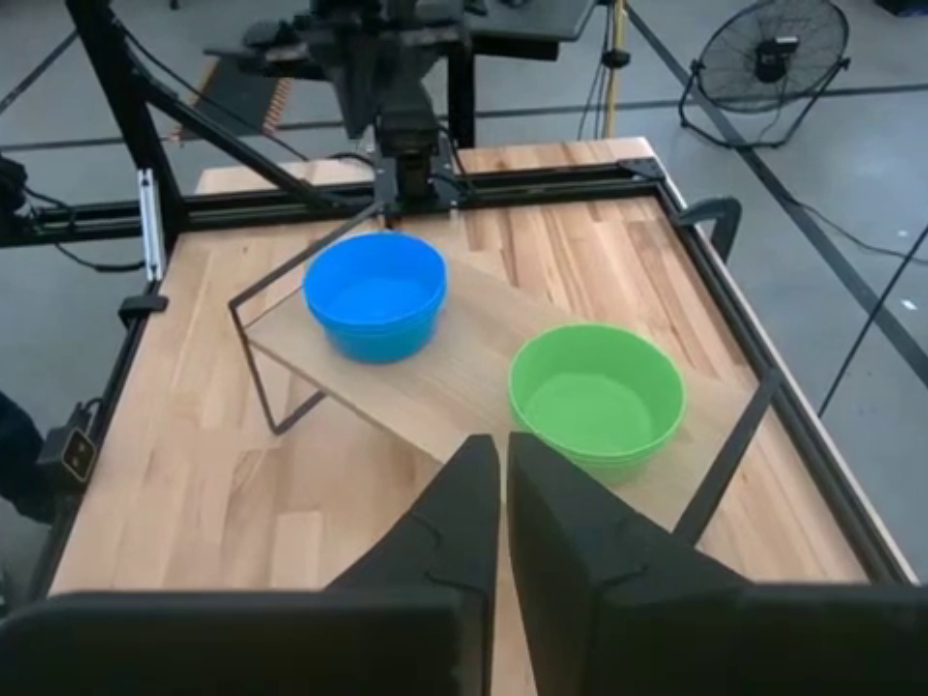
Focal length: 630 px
**how much further forward from the fingertips to the green bowl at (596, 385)
Report lengths in cm.**
34.5

**Is the green bowl on the gripper's right or left side?**
right

